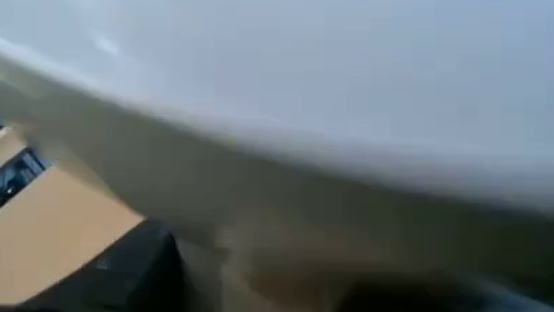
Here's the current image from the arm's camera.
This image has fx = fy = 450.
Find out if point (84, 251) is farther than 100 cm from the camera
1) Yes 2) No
2
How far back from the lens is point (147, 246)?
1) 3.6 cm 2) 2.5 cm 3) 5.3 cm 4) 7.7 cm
4
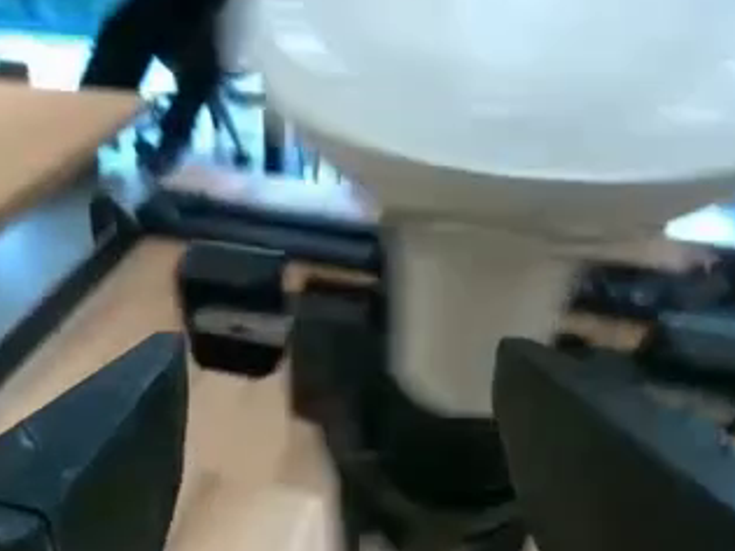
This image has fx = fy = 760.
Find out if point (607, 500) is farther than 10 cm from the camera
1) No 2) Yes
1
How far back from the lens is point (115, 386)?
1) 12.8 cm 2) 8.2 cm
2
